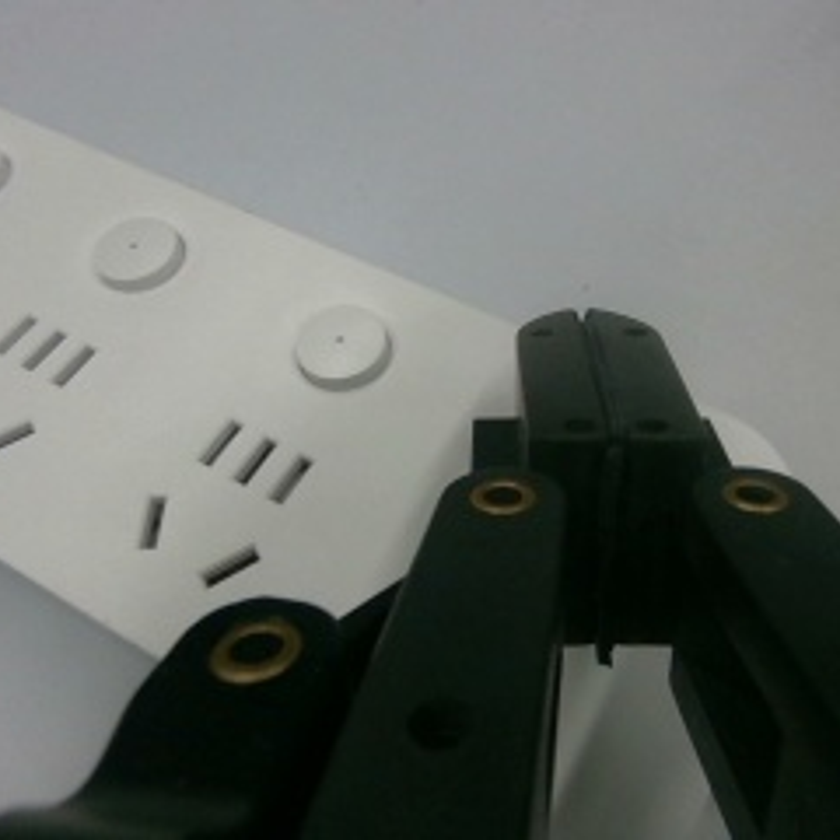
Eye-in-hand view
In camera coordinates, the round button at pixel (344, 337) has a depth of 118 millimeters.
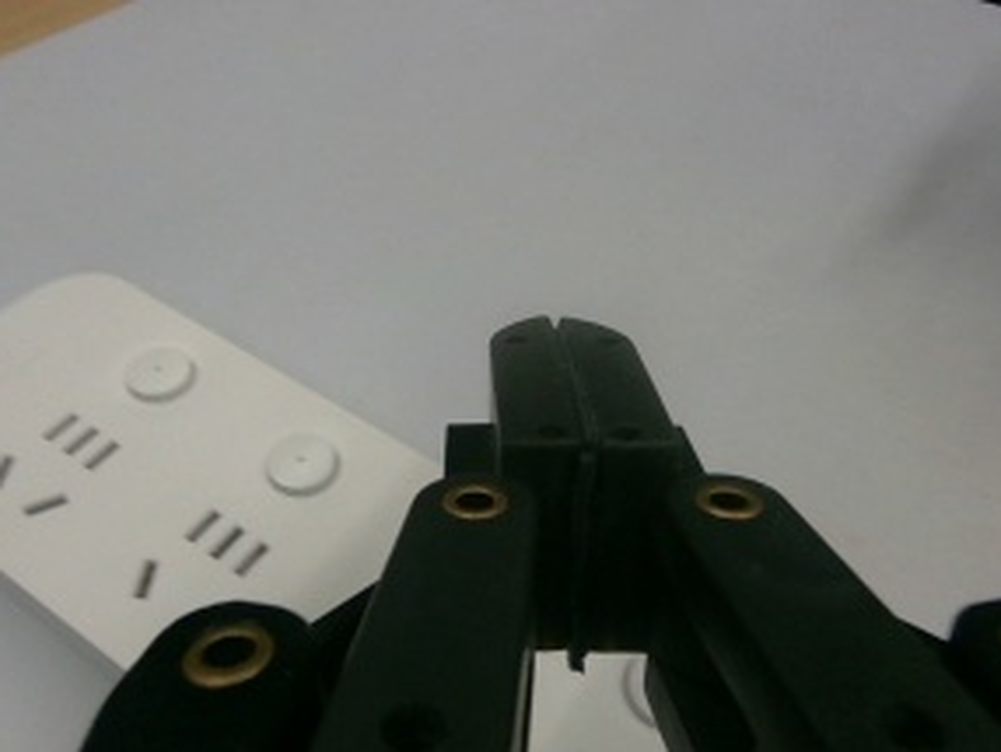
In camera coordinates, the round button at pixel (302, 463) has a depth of 159 millimeters.
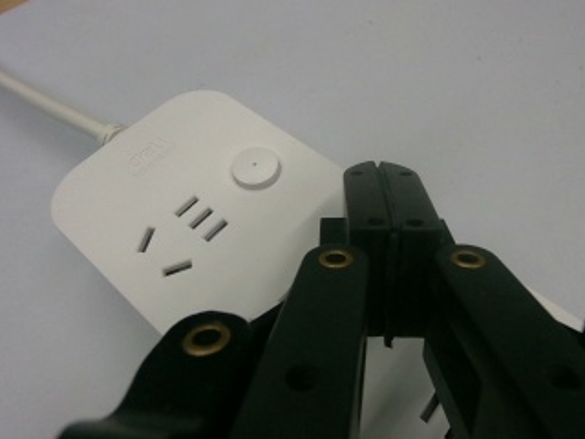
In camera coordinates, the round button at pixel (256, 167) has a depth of 120 millimeters.
